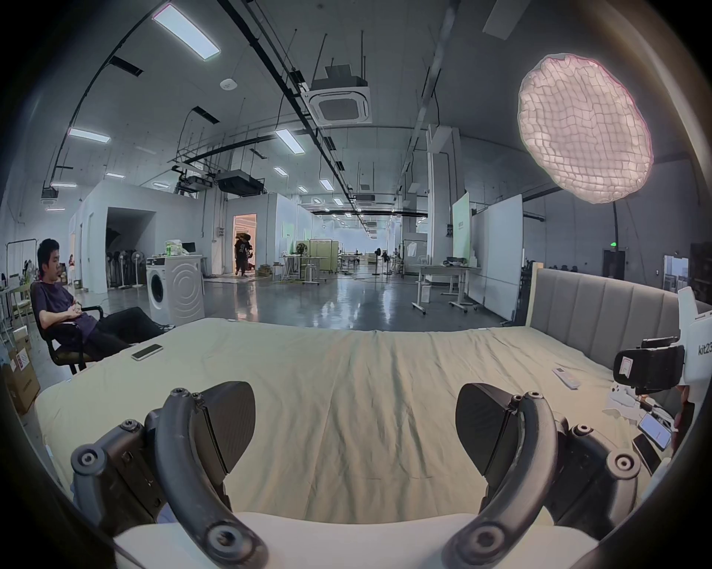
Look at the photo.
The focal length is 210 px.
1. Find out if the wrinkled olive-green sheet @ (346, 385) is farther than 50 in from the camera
no
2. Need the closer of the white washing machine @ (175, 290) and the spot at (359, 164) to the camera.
the white washing machine @ (175, 290)
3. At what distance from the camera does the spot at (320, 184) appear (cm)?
753.0 cm
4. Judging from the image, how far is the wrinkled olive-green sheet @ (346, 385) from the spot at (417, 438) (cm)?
26.5 cm
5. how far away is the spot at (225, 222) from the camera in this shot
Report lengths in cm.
666.8 cm
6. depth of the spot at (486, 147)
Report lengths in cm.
527.5 cm
